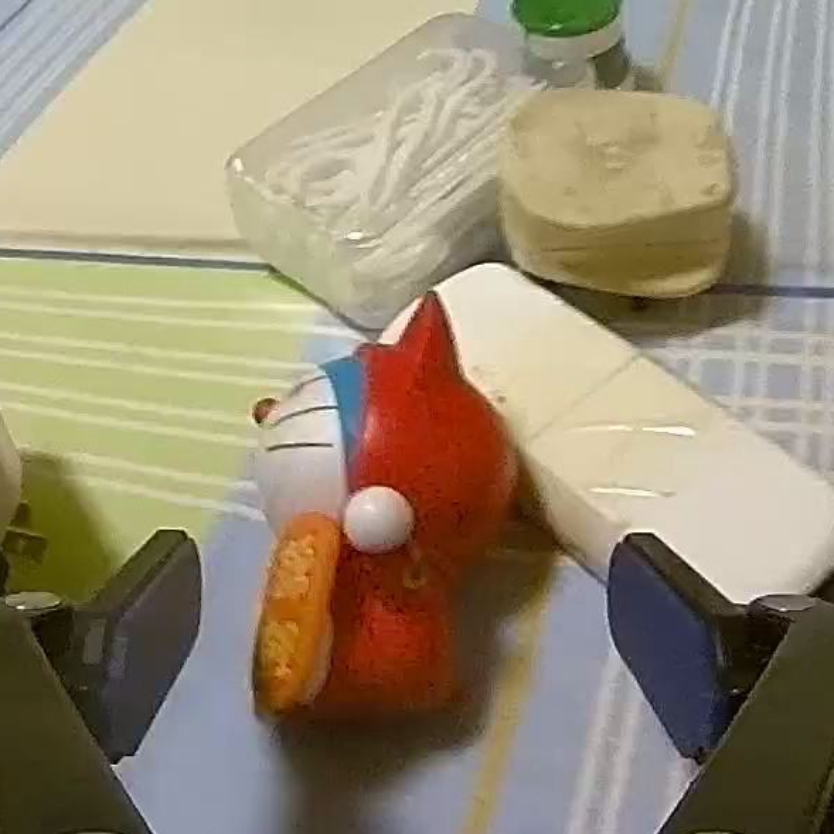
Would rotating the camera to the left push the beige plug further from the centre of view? Yes
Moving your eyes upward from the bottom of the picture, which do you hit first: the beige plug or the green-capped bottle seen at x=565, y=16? The beige plug
